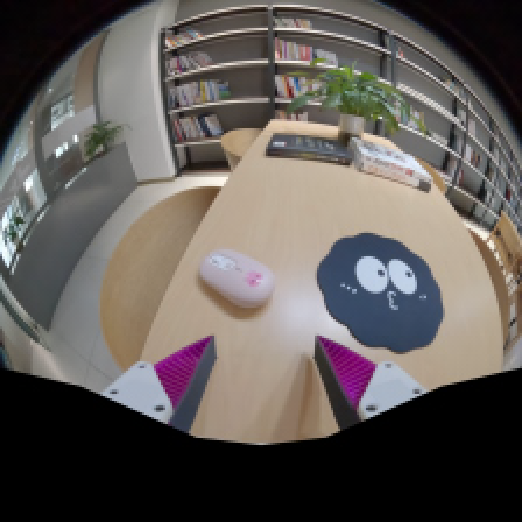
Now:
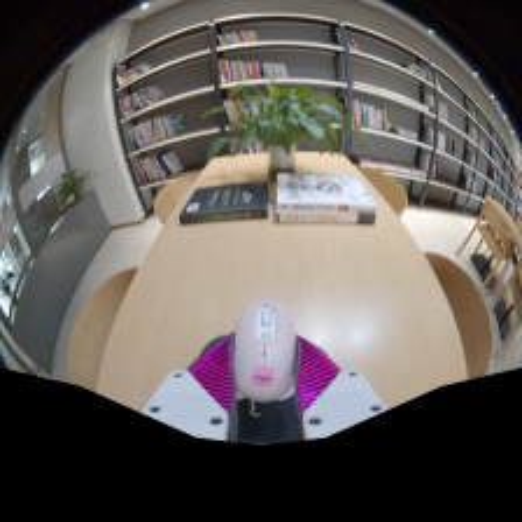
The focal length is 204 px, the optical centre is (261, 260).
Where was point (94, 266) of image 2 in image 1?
[115, 218]
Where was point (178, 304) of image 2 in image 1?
[288, 211]
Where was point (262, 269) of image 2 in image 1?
[361, 198]
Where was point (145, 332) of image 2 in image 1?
[251, 232]
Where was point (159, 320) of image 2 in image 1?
[269, 222]
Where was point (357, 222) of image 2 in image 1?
[418, 188]
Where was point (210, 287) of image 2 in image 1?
[320, 202]
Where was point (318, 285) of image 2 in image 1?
[405, 219]
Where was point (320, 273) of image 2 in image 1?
[404, 212]
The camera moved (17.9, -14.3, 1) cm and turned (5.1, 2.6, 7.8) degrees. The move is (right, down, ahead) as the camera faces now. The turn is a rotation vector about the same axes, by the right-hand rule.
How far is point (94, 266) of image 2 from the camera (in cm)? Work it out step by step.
Match in image 1: (115, 218)
Lens distortion: too large to triangulate
Depth by eye ~ 166.2 cm
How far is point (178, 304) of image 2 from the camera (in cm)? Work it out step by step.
Match in image 1: (288, 211)
Lens distortion: too large to triangulate
Depth by eye ~ 35.5 cm
